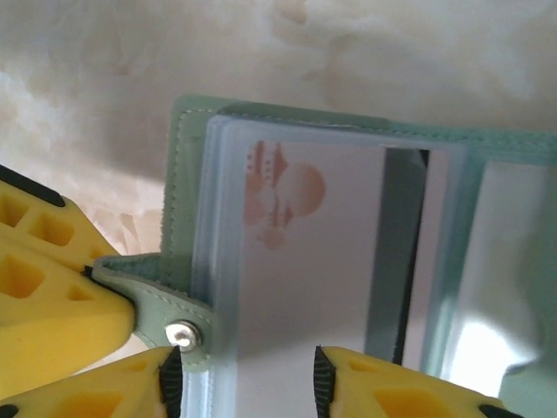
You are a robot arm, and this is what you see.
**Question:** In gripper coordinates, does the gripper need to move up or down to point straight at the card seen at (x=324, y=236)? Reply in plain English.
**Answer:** To aim directly at the card seen at (x=324, y=236), the end effector must shift, in its own frame, up.

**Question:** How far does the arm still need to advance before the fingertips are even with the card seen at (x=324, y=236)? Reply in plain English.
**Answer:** In the pointing direction, the distance still to close between the jaws and the card seen at (x=324, y=236) is 15 mm.

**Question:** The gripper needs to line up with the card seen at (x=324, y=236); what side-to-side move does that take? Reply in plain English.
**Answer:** I need to move sideways to line up with the card seen at (x=324, y=236), and the move is 19 mm right.

